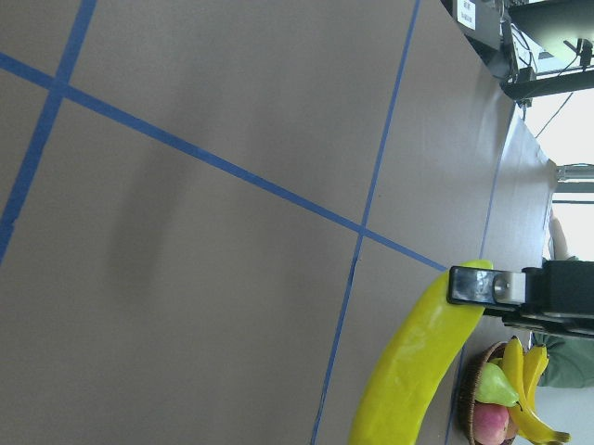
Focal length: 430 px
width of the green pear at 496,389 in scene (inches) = 2.5
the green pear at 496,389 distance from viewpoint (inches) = 30.9
